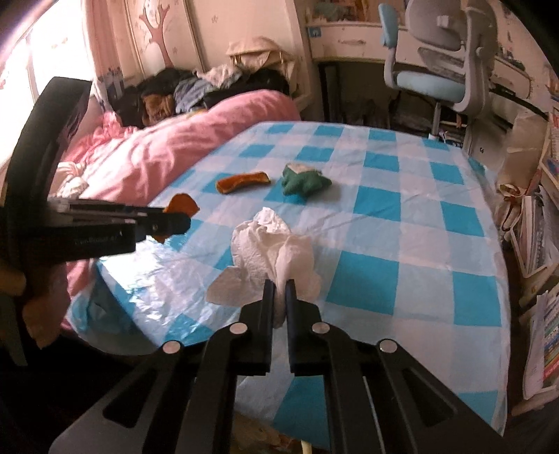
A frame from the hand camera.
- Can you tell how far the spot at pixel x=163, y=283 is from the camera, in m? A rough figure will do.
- 0.19m
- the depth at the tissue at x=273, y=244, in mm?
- 146mm
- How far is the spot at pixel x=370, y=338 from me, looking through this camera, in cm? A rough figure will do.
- 13cm
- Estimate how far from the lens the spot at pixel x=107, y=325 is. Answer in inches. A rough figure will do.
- 9in
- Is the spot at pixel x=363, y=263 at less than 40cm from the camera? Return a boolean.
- true
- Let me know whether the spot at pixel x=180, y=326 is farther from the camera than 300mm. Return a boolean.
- false
